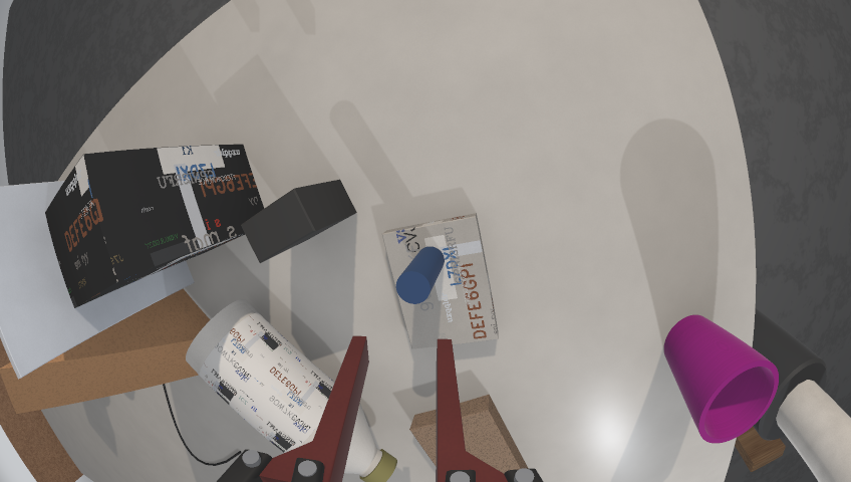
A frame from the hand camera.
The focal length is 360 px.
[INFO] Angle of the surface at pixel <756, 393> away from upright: 4°
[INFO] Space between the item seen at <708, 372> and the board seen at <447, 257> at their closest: 11.9 cm
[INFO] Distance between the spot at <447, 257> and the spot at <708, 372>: 16.6 cm
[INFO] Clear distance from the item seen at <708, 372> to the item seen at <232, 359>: 20.3 cm
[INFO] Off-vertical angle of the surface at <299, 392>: 23°
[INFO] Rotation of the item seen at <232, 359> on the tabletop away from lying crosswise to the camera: 40°
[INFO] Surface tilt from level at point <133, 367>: 70°
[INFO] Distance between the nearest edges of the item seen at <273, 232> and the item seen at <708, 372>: 22.0 cm
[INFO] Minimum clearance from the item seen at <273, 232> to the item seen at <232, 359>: 6.3 cm
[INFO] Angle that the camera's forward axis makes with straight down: 18°
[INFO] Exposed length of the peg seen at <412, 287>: 4.6 cm
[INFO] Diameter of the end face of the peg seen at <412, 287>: 1.6 cm
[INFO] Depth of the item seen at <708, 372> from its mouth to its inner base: 7.2 cm
